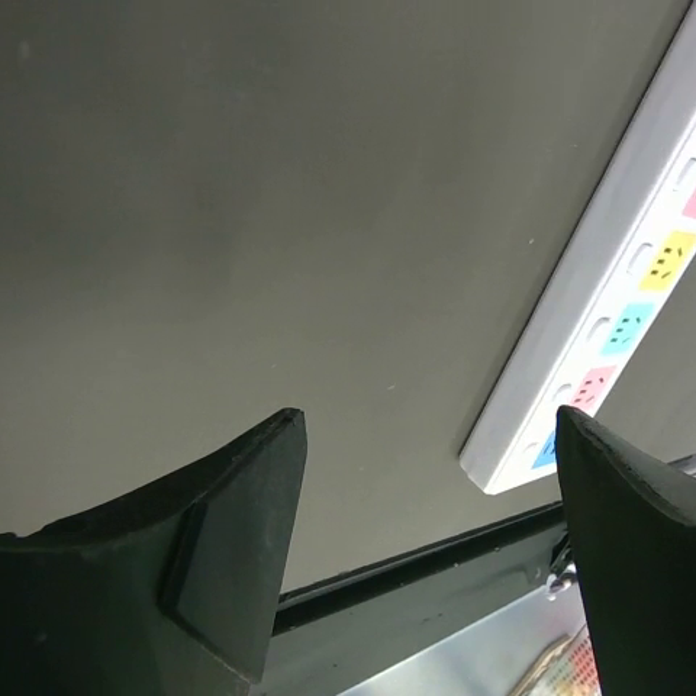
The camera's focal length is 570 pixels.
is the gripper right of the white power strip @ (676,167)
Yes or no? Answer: No.
